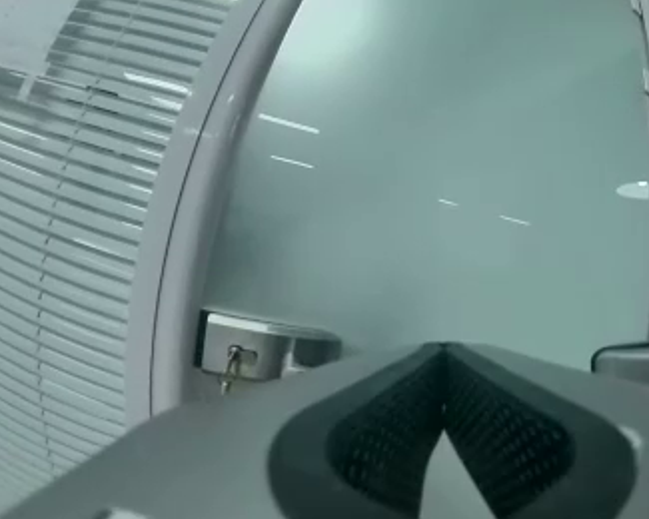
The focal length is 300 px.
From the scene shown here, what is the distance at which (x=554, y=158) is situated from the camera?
1.038 feet

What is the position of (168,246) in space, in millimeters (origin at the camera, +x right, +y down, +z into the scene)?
(-136, -8, 274)

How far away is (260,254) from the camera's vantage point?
1.023 ft

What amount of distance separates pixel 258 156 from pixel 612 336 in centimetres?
57.3

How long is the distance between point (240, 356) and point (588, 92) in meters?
0.62

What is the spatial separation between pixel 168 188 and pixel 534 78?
1.556 feet

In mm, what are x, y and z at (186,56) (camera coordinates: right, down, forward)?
(-151, -186, 268)

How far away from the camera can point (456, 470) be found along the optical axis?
1.092 ft

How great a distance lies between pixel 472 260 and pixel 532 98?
0.26 meters

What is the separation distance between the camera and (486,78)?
0.999 feet

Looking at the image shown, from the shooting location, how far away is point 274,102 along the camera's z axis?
30.0 cm

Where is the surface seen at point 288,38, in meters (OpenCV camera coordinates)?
(-0.057, -0.237, 0.293)

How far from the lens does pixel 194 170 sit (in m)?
0.27

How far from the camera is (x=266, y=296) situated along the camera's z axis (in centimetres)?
31.5

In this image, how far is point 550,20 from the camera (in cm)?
29.7

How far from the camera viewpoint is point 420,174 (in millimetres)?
312

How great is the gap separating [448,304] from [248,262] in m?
0.22

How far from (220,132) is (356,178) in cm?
13.8
